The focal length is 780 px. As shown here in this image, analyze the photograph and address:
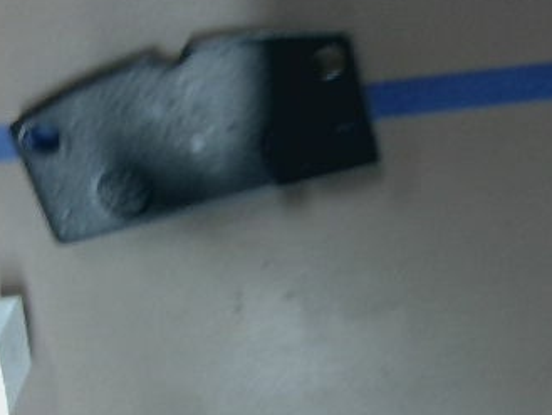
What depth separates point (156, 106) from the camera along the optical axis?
19.8cm

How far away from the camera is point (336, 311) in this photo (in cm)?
22.5

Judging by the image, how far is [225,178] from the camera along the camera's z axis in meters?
0.202

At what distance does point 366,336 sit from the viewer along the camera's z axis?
22.7 centimetres

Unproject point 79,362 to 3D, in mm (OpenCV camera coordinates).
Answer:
(-58, 46, 231)

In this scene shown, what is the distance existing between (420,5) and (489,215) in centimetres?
6.0

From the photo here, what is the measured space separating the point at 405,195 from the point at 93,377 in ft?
0.349

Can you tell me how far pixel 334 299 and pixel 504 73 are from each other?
7.8cm

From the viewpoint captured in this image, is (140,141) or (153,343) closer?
(140,141)

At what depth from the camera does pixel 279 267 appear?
0.221 metres

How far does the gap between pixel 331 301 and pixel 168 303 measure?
1.85 inches

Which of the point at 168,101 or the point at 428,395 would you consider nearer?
the point at 168,101

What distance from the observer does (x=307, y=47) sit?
0.194 metres

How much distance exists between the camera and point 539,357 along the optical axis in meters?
0.228

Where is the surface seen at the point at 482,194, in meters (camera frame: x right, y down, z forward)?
(0.057, -0.004, 0.213)

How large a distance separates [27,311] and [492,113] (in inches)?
5.58

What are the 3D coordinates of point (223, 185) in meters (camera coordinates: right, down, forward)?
(-0.013, -0.006, 0.203)

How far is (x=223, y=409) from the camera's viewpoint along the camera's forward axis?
235 millimetres

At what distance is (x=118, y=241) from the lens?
219mm

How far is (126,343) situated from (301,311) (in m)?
0.052
